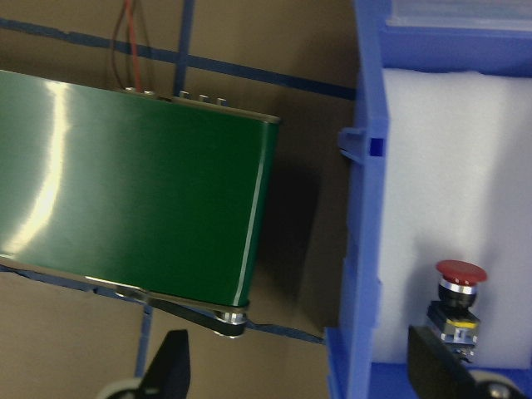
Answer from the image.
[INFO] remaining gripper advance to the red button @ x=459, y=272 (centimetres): 15.0
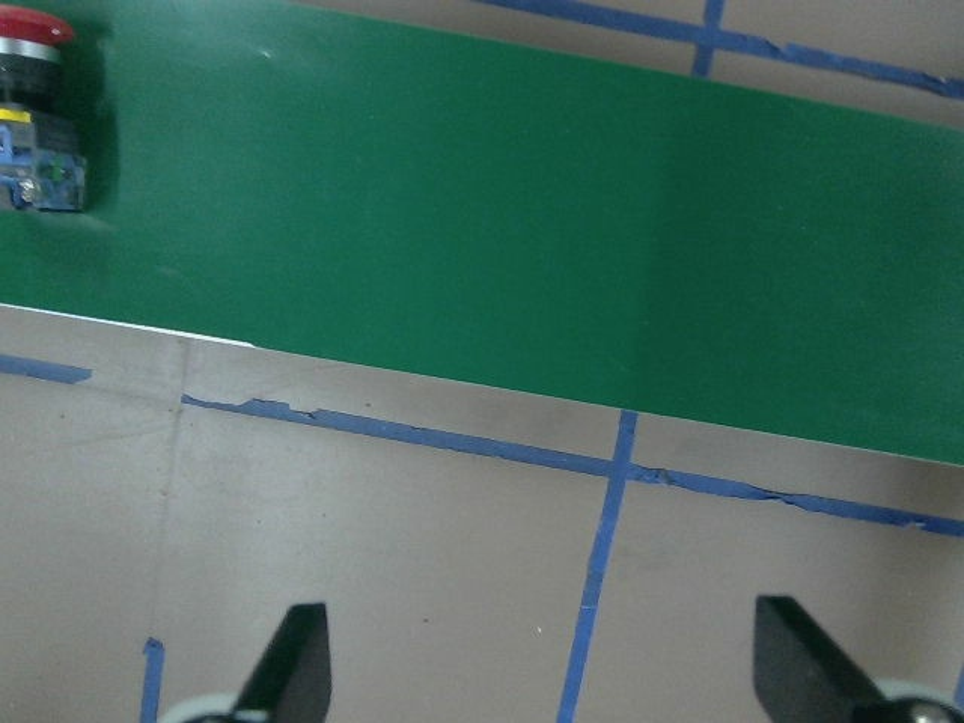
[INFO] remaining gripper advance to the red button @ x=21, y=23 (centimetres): 15.0
